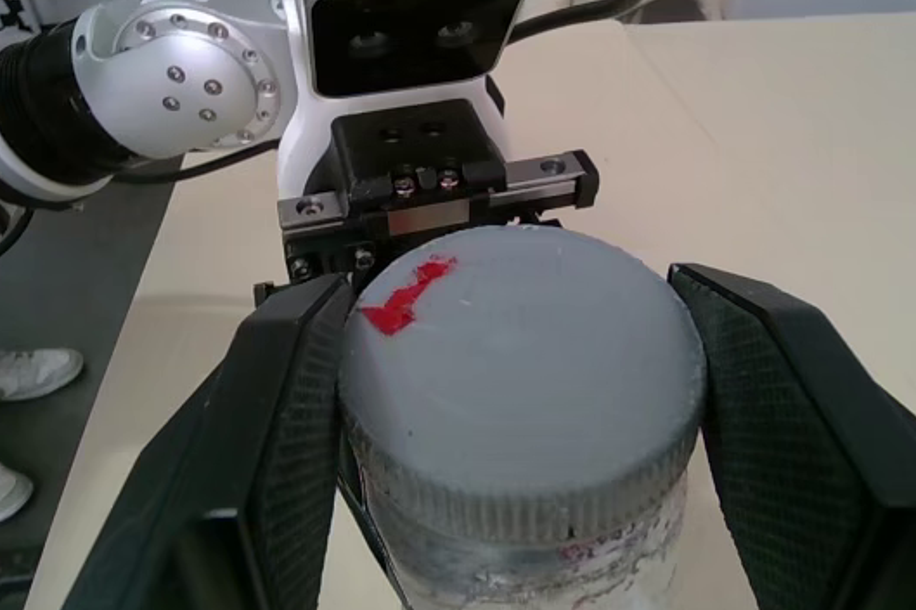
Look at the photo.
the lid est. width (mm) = 45
